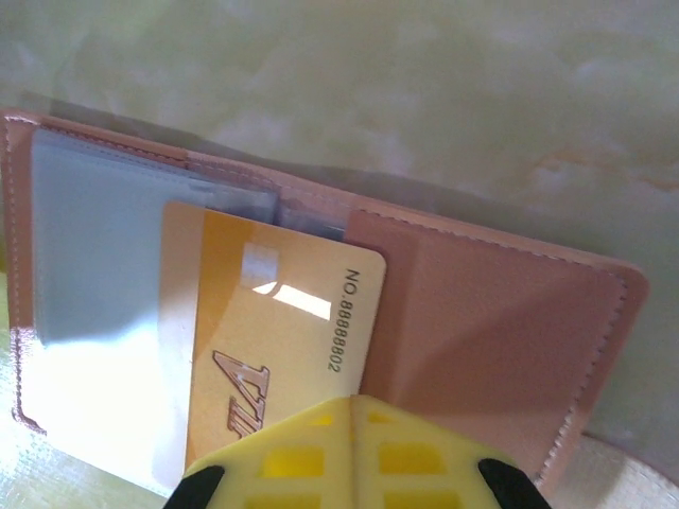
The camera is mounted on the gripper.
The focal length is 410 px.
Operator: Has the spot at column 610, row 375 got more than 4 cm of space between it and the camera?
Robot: yes
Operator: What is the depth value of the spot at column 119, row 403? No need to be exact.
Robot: ~12 cm
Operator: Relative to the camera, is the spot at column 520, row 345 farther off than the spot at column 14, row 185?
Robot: no
